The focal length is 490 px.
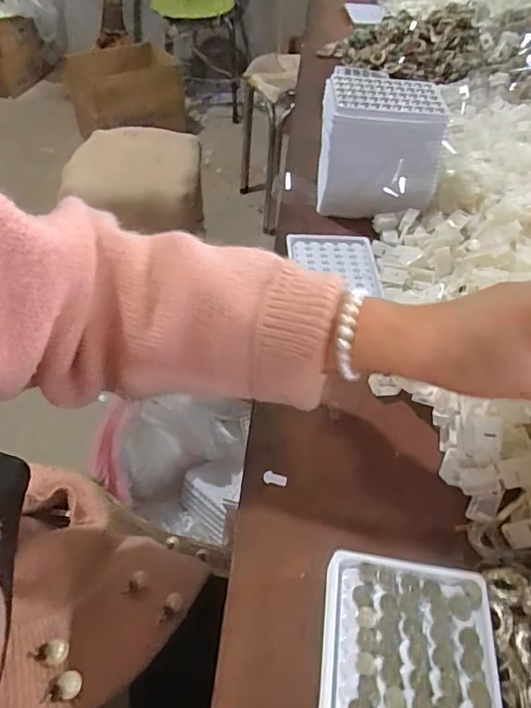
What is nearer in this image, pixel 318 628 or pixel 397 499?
pixel 318 628

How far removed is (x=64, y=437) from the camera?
0.806 m

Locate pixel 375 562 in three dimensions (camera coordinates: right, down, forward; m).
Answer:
(0.069, 0.131, 0.315)

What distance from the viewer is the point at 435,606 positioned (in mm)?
302

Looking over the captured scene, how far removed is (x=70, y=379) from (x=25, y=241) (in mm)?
112

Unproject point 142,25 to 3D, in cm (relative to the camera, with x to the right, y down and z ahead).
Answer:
(-57.9, -154.4, 227.4)

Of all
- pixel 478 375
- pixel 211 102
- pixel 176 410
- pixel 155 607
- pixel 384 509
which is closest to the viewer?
pixel 478 375

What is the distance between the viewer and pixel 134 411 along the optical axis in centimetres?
85.1

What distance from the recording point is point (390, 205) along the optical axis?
57.4 centimetres

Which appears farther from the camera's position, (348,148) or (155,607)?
(348,148)

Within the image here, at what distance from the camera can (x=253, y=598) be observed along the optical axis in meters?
0.324

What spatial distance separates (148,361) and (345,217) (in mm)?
380

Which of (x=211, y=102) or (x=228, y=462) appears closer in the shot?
(x=228, y=462)

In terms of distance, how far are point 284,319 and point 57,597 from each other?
0.898 ft

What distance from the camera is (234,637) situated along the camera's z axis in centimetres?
31.2

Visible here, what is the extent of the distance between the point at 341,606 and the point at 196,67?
8.602 ft

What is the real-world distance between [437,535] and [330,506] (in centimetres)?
7.7

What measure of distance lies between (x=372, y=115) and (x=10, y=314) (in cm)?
42.7

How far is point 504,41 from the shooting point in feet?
2.510

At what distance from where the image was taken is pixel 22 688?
1.050 feet

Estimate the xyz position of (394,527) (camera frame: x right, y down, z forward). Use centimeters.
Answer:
(9.1, 12.3, 35.4)

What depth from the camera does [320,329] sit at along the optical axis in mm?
286

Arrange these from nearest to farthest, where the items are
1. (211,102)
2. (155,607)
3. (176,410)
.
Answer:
(155,607) → (176,410) → (211,102)
